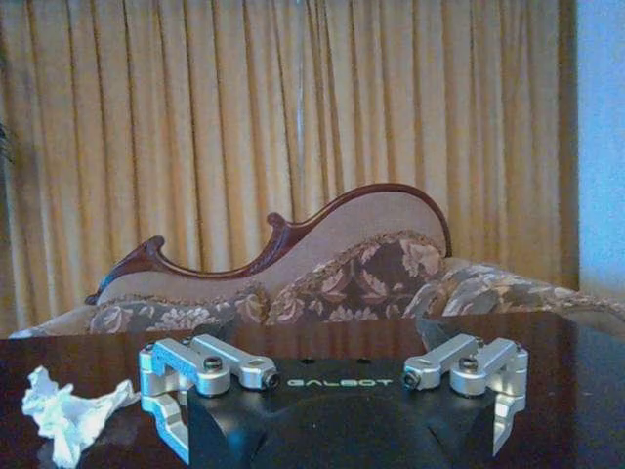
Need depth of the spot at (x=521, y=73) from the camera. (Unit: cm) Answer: Around 226 centimeters.
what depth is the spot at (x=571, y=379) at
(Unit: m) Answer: Around 0.38 meters.
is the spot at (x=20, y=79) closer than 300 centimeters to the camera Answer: Yes.
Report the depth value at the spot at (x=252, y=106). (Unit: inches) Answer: Around 87 inches.
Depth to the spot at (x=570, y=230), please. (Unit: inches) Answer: Around 89 inches.
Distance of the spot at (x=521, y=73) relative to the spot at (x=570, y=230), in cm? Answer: Around 98 centimeters.
